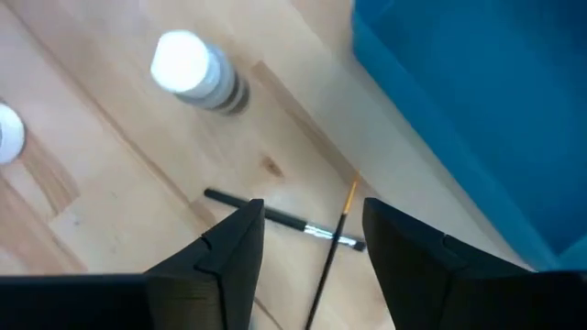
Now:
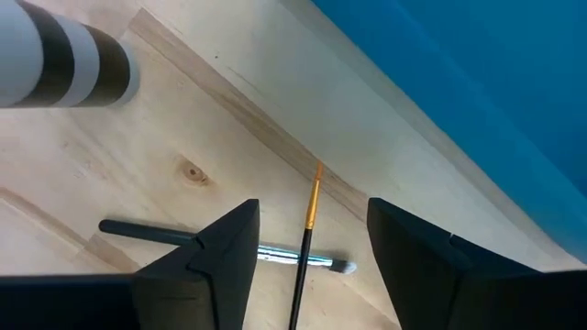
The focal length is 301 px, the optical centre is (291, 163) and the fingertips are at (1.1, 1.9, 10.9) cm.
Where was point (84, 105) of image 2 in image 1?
[212, 110]
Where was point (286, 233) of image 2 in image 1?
[327, 217]
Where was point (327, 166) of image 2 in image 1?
[360, 174]
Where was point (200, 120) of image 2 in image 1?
[282, 133]
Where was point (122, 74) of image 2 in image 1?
[244, 97]
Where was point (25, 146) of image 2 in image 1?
[169, 131]
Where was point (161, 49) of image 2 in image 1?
[267, 86]
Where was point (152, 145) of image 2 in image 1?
[250, 145]
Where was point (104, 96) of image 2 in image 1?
[226, 107]
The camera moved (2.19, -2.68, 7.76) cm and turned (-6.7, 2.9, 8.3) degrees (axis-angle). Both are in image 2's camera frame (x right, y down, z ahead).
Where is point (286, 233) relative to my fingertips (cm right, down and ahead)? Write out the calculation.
Same point in image 1: (327, 217)
Lens distortion: small
With the camera's turn undone = (327, 217) rotated by (6.7, -2.9, -8.3) degrees = (316, 177)
Shift in y = 177 − 233 = -56 px
Pixels from centre = 177 − 163 = 14 px
Depth = (focal length × move down − pixels from centre × move ahead) ÷ shift = (301 × (-2.68) − 14 × 7.76) ÷ (-56) = (-806.68 − 108.64) ÷ (-56) = -915.32 ÷ (-56) = 16.3 cm
Right of the camera = (x − centre x) × depth ÷ focal length = (286 − 291) × 16.3 ÷ 301 = -0.3 cm
Down from the camera = (y − centre y) × depth ÷ focal length = (233 − 163) × 16.3 ÷ 301 = 3.8 cm
From the fingertips = (right, down, depth) − fingertips = (-0.3, 3.8, 16.3) − (1.1, 1.9, 10.9) = (-1.4, 1.9, 5.4) cm
Would closing now pinch that exact spot? no
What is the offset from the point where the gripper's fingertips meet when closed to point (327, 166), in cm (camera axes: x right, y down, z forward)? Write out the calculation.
Same point in image 1: (360, 174)
Lens distortion: small
With the camera's turn undone = (360, 174) rotated by (6.7, -2.9, -8.3) degrees = (343, 130)
Shift in y = 130 − 166 = -36 px
Pixels from centre = 130 − 163 = -33 px
Depth = (focal length × move down − pixels from centre × move ahead) ÷ shift = (301 × (-2.68) − (-33) × 7.76) ÷ (-36) = (-806.68 − (-256.08)) ÷ (-36) = -550.6 ÷ (-36) = 15.3 cm
Right of the camera = (x − centre x) × depth ÷ focal length = (327 − 291) × 15.3 ÷ 301 = 1.8 cm
Down from the camera = (y − centre y) × depth ÷ focal length = (166 − 163) × 15.3 ÷ 301 = 0.2 cm
From the fingertips = (right, down, depth) − fingertips = (1.8, 0.2, 15.3) − (1.1, 1.9, 10.9) = (0.7, -1.7, 4.4) cm
Would closing now pinch that exact spot? no
